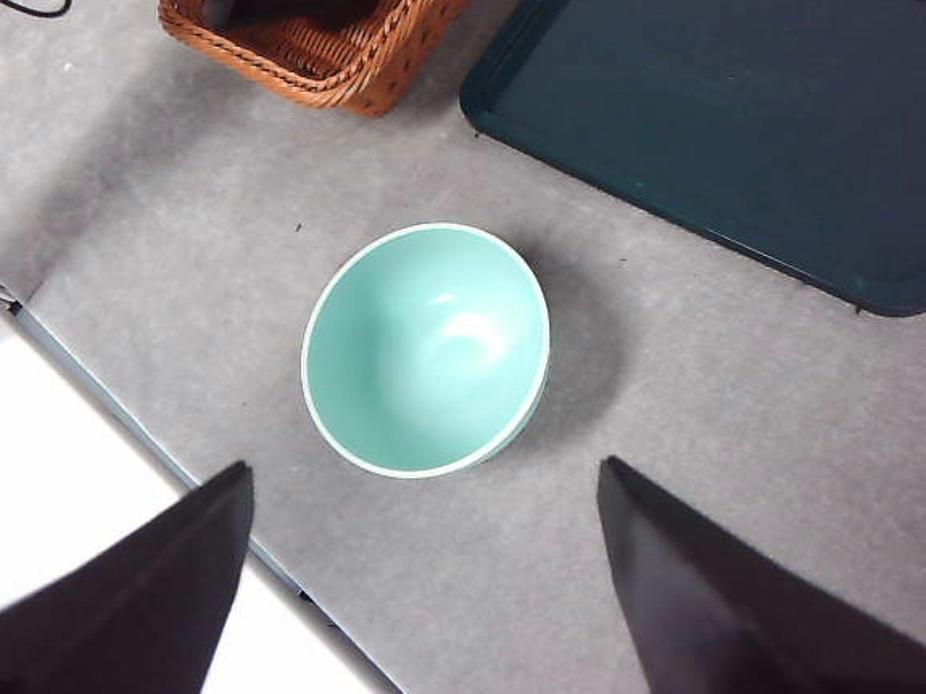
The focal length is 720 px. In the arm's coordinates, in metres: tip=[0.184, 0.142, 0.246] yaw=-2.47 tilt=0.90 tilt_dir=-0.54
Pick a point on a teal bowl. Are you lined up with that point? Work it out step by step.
Teal bowl: at (422, 363)
Where the gripper would land if lowered straight down: (630, 592)
Error right in the image ≈ -0.091 m
Error up in the image ≈ 0.112 m
Image right, in the arm's axes = (cos(yaw), sin(yaw)) = (cos(-2.47), sin(-2.47)) = (-0.783, -0.622)
Image up, in the arm's axes = (-sin(yaw), cos(yaw)) = (0.622, -0.783)
Move = error right · image right + error up · image up = -0.091 · (-0.783, -0.622) + 0.112 · (0.622, -0.783) = (0.141, -0.031) m
New position = tip + move = (0.184, 0.142) + (0.141, -0.031) = (0.325, 0.111) m
Distance to move = √(0.141² + (-0.031)²) = 0.144 m
Lined up (within 0.02 m)? 0.144 ≥ 0.02, so no
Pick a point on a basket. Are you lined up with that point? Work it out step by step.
Basket: at (358, 68)
Where the gripper would land if lowered straight down: (630, 592)
Error right in the image ≈ -0.101 m
Error up in the image ≈ 0.258 m
Image right, in the arm's axes = (cos(yaw), sin(yaw)) = (cos(-2.47), sin(-2.47)) = (-0.783, -0.622)
Image up, in the arm's axes = (-sin(yaw), cos(yaw)) = (0.622, -0.783)
Move = error right · image right + error up · image up = -0.101 · (-0.783, -0.622) + 0.258 · (0.622, -0.783) = (0.240, -0.139) m
New position = tip + move = (0.184, 0.142) + (0.240, -0.139) = (0.424, 0.003) m
Distance to move = √(0.240² + (-0.139)²) = 0.277 m
Lined up (within 0.02 m)? 0.277 ≥ 0.02, so no
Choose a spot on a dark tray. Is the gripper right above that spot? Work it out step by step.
Dark tray: at (720, 76)
Where the gripper would land if lowered straight down: (630, 592)
Error right in the image ≈ 0.075 m
Error up in the image ≈ 0.242 m
Image right, in the arm's axes = (cos(yaw), sin(yaw)) = (cos(-2.47), sin(-2.47)) = (-0.783, -0.622)
Image up, in the arm's axes = (-sin(yaw), cos(yaw)) = (0.622, -0.783)
Move = error right · image right + error up · image up = 0.075 · (-0.783, -0.622) + 0.242 · (0.622, -0.783) = (0.092, -0.236) m
New position = tip + move = (0.184, 0.142) + (0.092, -0.236) = (0.276, -0.094) m
Distance to move = √(0.092² + (-0.236)²) = 0.253 m
Lined up (within 0.02 m)? 0.253 ≥ 0.02, so no
